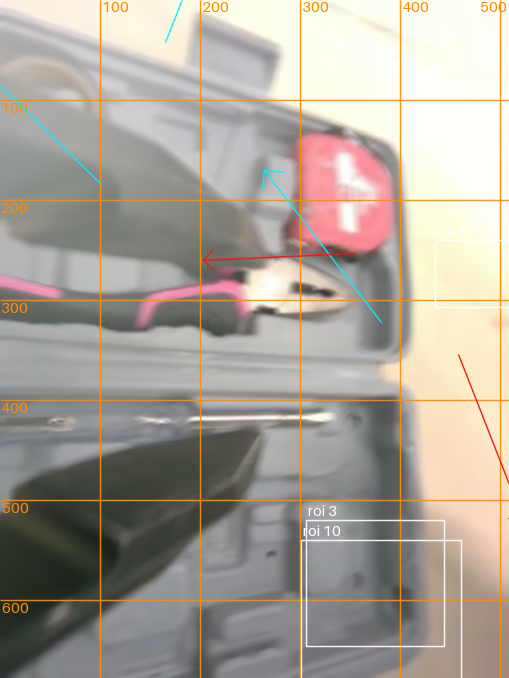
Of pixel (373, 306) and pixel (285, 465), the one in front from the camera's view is pixel (285, 465).
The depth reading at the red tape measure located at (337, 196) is 19.1 centimetres.
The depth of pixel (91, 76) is 17.0 centimetres.
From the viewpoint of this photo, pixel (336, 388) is 17.9 centimetres away.
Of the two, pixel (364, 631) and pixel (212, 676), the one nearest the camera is pixel (212, 676).
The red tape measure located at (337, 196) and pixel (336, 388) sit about 8.7 centimetres from each other.
